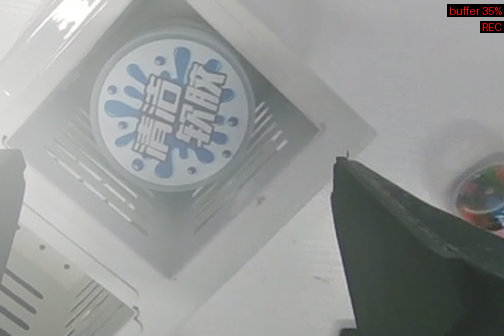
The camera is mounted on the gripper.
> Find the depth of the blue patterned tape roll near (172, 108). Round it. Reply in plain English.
I'd say 22 cm.
